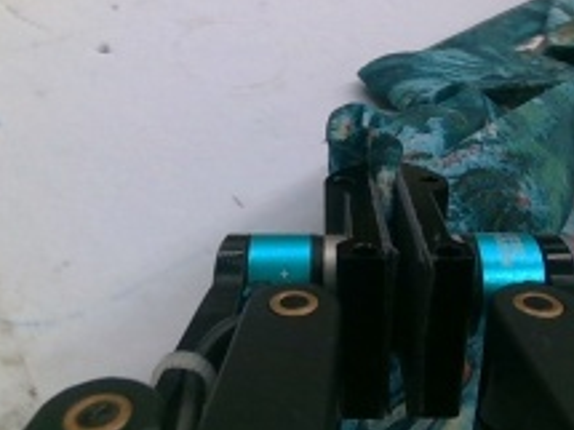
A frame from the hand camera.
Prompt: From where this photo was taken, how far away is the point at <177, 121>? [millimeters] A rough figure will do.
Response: 231 mm.

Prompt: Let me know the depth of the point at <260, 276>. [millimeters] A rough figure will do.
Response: 89 mm.

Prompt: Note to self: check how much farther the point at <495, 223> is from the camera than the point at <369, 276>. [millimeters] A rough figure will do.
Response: 78 mm.

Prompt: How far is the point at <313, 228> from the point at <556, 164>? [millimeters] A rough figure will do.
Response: 83 mm.

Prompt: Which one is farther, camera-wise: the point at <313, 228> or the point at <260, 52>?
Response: The point at <260, 52>.

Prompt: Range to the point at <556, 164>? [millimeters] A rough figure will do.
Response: 180 mm.

